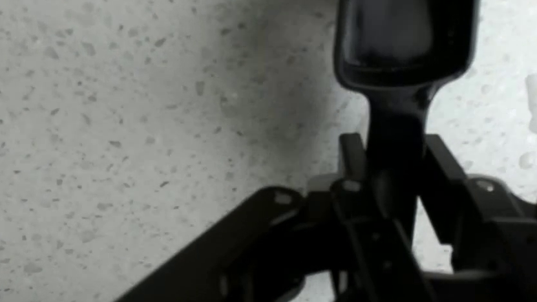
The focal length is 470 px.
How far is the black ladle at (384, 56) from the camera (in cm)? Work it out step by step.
True span ≈ 3.9 cm
Opposite edges: (334, 51), (468, 66)
Span in pixels = √((468 - 334)² + (66 - 51)²) = 135 px
Depth = focal length × true span / span in pixels = 470 × 3.9 / 135 = 13.6 cm
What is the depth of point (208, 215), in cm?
18.7
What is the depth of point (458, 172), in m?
0.139
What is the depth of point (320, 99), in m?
0.177
